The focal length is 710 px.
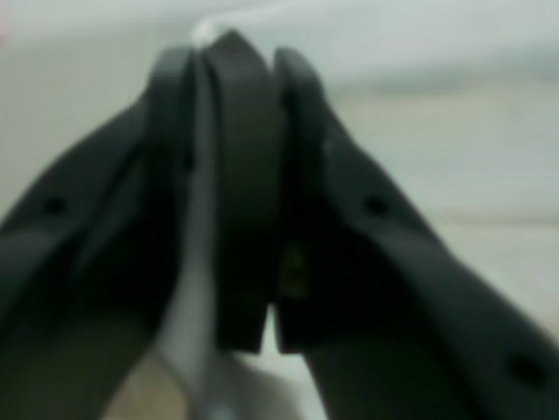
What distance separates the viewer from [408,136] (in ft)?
0.665

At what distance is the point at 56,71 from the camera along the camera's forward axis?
234 mm

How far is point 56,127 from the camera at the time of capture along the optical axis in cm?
23.5

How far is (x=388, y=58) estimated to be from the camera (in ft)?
0.659

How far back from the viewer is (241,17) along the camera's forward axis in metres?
0.223

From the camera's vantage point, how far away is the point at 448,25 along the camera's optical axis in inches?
7.82

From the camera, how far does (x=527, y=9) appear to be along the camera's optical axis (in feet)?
0.640

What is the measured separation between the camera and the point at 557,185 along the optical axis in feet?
0.660

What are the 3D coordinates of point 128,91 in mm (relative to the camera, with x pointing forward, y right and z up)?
(231, -51, 40)

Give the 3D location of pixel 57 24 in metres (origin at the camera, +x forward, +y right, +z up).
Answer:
(0.233, -0.076, 0.064)

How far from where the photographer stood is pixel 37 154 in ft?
0.775

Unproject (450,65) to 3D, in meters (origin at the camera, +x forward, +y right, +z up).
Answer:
(0.199, 0.047, 0.041)
